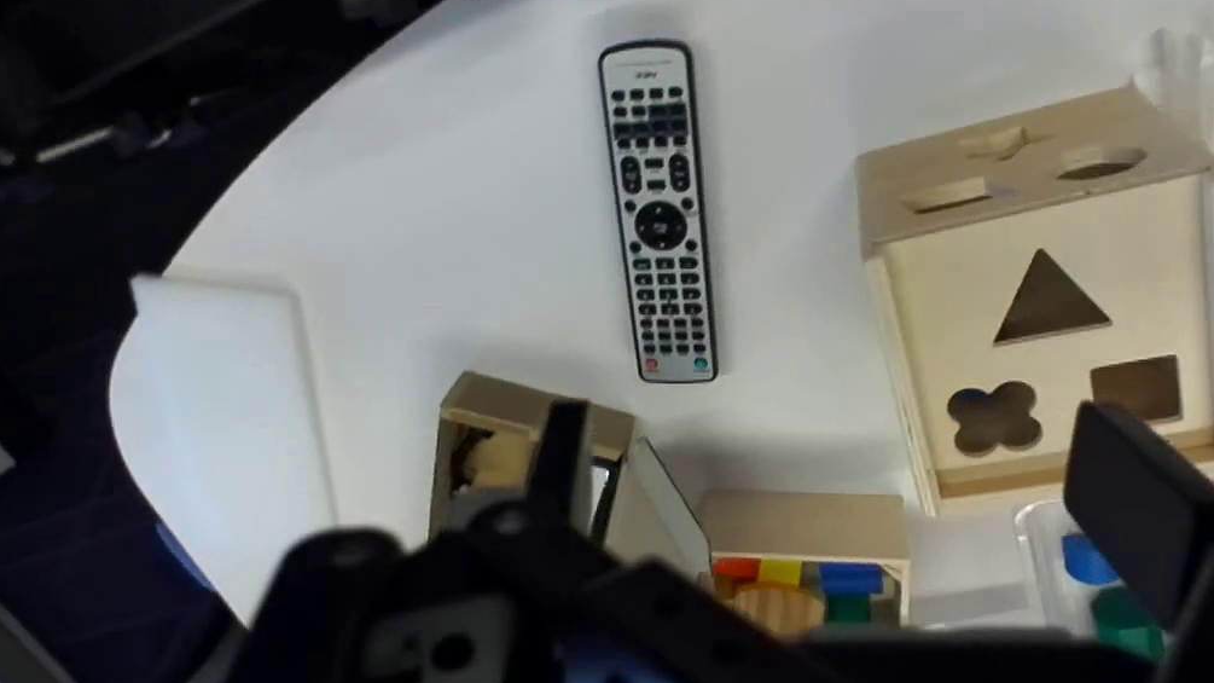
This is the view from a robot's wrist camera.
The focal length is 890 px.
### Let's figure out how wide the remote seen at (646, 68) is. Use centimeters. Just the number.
4.9

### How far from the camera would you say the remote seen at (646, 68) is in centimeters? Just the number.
46.8

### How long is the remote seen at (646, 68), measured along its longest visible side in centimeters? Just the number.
20.4

